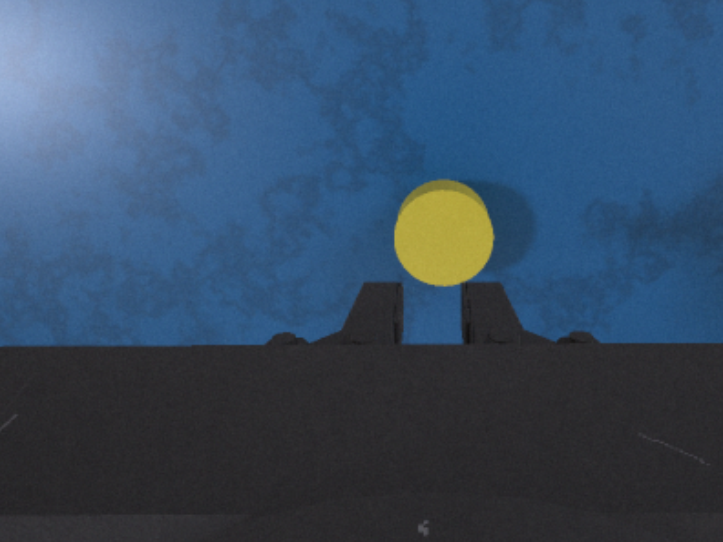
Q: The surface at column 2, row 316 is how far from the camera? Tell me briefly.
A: About 11.5 inches from the camera.
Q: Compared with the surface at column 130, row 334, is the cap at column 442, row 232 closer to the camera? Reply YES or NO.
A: YES.
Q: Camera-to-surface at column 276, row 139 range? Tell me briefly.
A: 10.0 inches.
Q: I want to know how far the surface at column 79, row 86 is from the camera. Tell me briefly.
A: It's 10.1 inches away.
